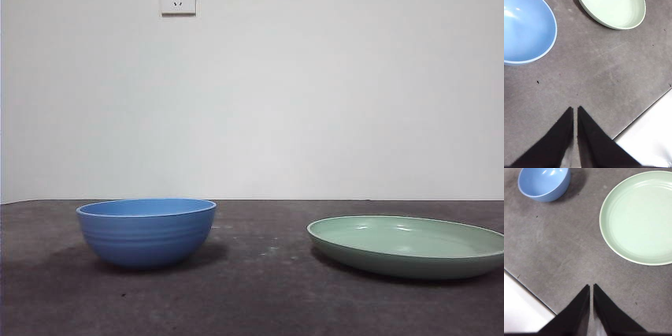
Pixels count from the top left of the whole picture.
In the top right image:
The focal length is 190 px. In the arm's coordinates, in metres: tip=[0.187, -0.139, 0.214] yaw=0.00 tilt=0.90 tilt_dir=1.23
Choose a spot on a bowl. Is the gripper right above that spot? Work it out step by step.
Bowl: at (508, 22)
Where the gripper would land: (526, 143)
Offset right in the picture ≈ -0.054 m
Offset up in the picture ≈ 0.189 m
Picture right, in the arm's axes = (cos(yaw), sin(yaw)) = (cos(0.00), sin(0.00)) = (1.000, 0.000)
Picture up, in the arm's axes = (-sin(yaw), cos(yaw)) = (0.000, 1.000)
Move = offset right * picture right + offset up * picture up = -0.054 * (1.000, 0.000) + 0.189 * (0.000, 1.000) = (-0.054, 0.189) m
Target = tip + move = (0.187, -0.139) + (-0.054, 0.189) = (0.133, 0.050) m
Distance to move = sqrt((-0.054)^2 + 0.189^2) = 0.197 m
Lined up (within 0.02 m)? 0.197 >= 0.02, so no
